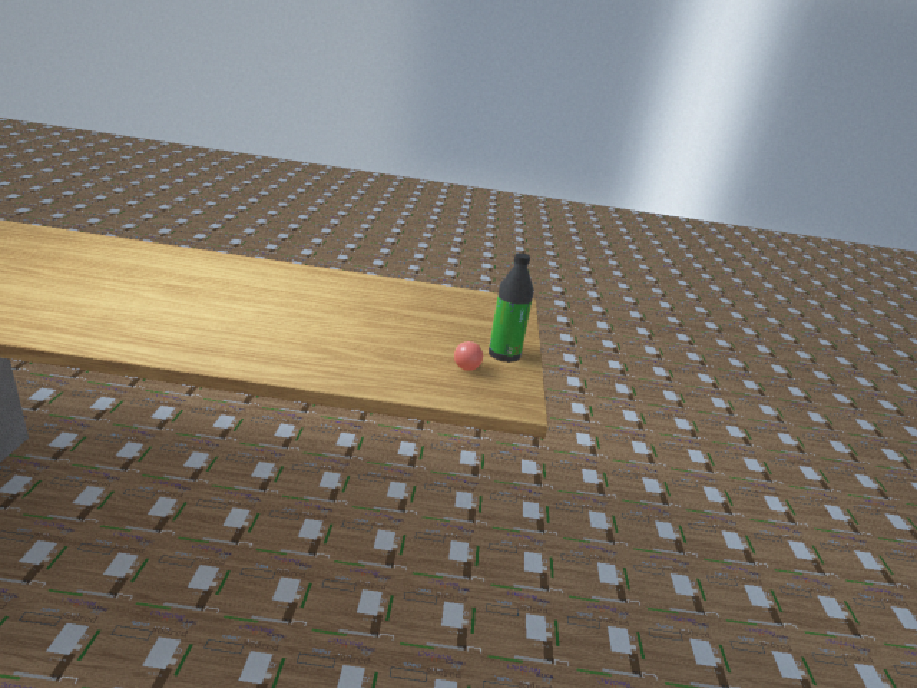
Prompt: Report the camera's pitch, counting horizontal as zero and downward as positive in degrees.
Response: 28

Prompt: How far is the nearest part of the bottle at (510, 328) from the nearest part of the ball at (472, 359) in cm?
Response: 5.0

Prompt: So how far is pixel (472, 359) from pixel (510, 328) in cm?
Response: 10.8

